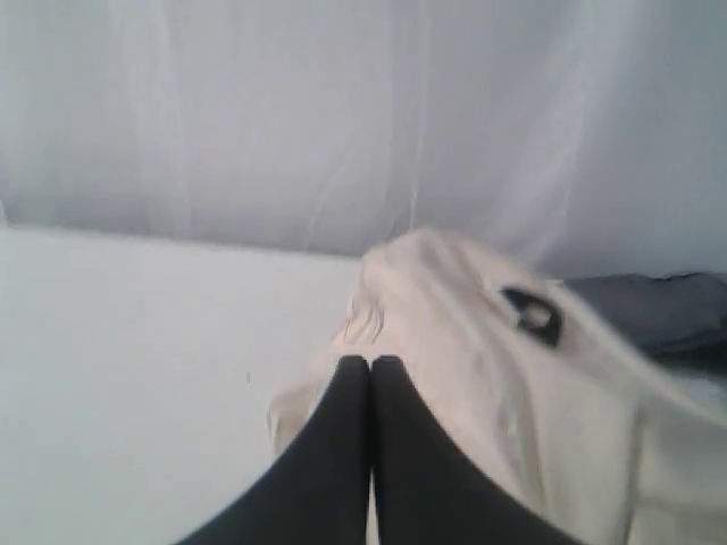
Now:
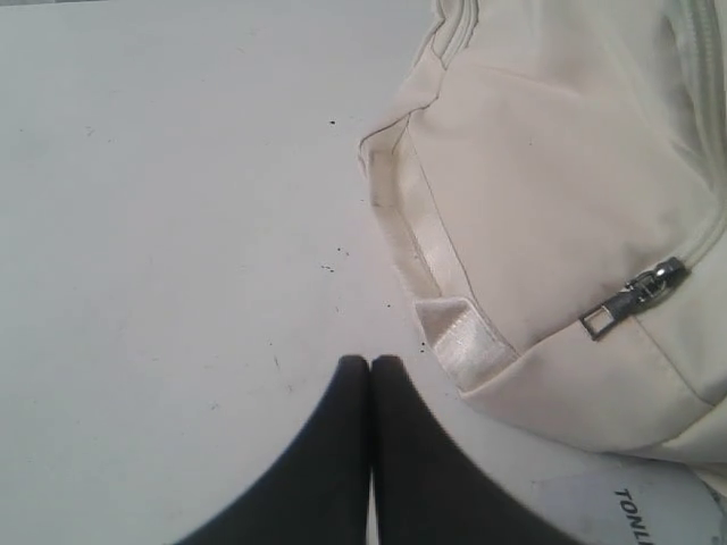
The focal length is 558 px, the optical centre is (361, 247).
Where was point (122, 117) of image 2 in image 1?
[50, 378]
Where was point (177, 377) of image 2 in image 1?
out of view
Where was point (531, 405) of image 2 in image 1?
out of view
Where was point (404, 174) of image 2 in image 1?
hidden
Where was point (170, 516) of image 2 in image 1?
out of view
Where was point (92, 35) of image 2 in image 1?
[40, 285]
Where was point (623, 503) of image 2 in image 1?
out of view
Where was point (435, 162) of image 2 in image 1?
hidden
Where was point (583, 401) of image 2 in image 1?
out of view
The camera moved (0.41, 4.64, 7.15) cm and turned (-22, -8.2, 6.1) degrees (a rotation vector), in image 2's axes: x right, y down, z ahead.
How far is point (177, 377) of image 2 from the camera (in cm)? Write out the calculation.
In image 1: out of view, so can't triangulate
Depth ≈ 27.3 cm
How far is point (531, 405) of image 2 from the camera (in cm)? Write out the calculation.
In image 1: out of view, so can't triangulate
Depth ≈ 23.6 cm
